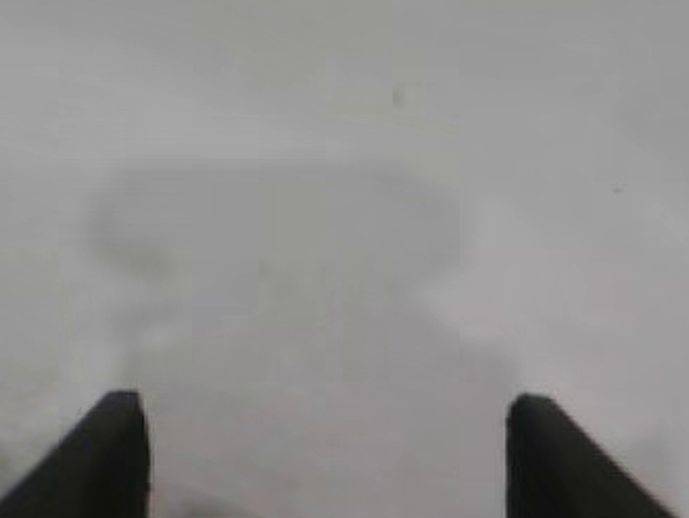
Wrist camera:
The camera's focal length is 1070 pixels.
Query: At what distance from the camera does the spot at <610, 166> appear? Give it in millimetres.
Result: I'd estimate 243 mm.
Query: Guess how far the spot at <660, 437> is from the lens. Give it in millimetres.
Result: 239 mm, roughly.
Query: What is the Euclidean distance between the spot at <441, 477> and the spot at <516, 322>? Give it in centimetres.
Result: My estimate is 3.7 cm.
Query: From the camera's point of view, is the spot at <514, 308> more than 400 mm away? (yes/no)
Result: no
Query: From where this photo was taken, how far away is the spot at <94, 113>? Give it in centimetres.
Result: Approximately 23.8 cm.
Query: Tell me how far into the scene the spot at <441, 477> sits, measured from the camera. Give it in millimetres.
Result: Estimated at 236 mm.
